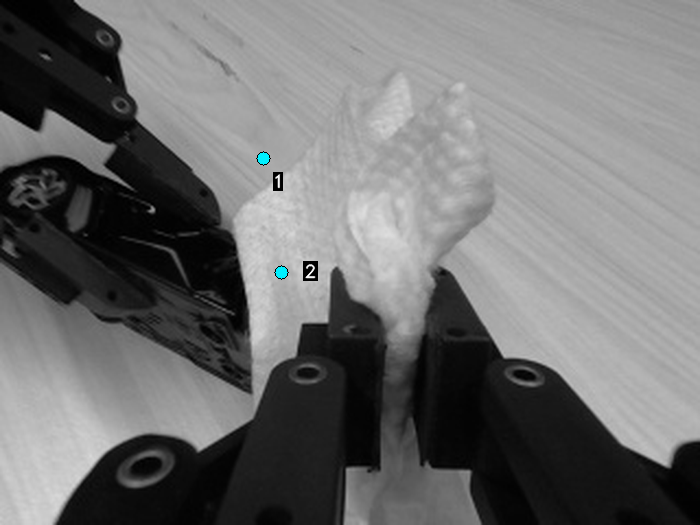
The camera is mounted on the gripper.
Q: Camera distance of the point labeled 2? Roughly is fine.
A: 0.11 metres
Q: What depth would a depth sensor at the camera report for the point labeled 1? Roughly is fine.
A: 0.25 metres
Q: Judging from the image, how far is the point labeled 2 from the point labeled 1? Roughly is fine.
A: 0.15 metres
